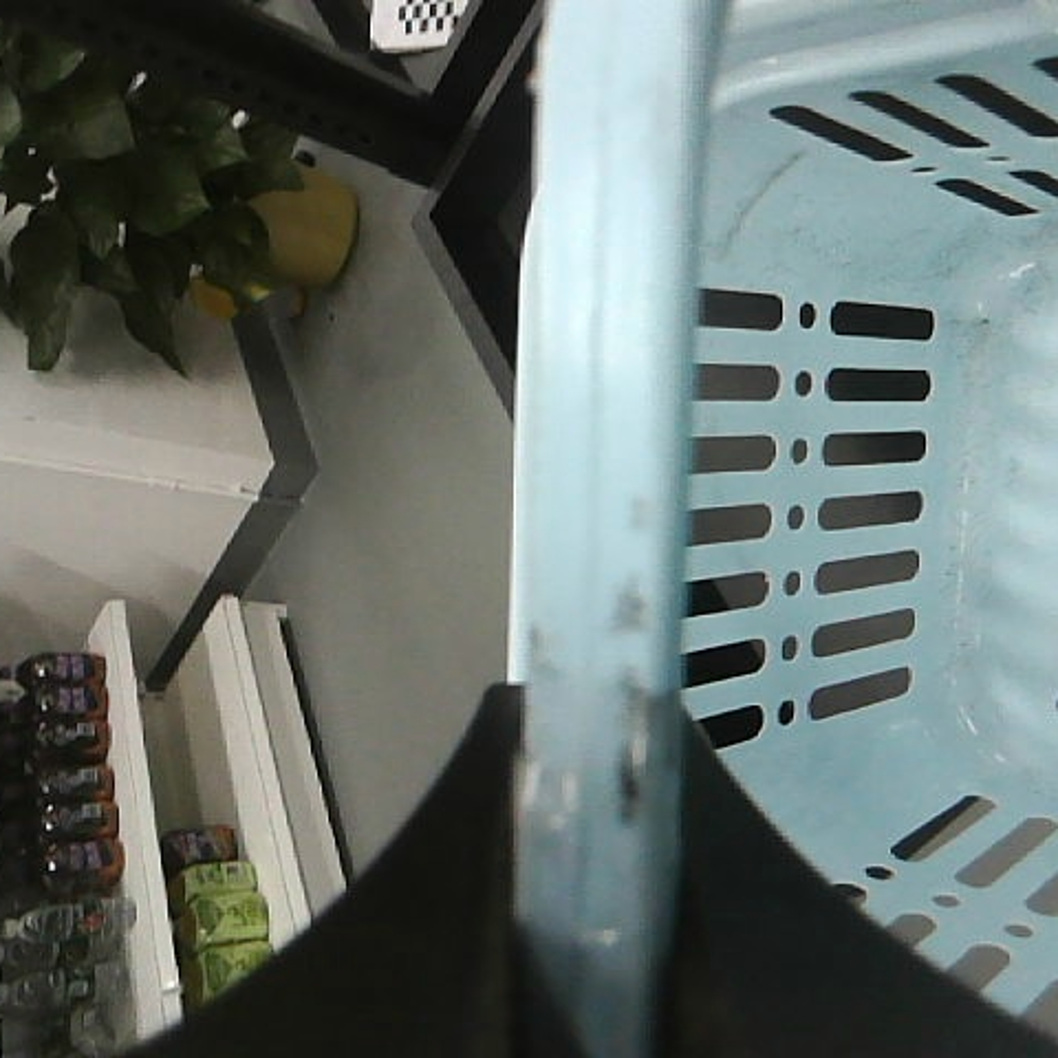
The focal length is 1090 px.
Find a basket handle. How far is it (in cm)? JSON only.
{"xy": [627, 65], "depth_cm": 8.6}
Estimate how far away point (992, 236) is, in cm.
28.2
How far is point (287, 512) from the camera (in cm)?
265.4
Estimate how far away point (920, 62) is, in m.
0.191
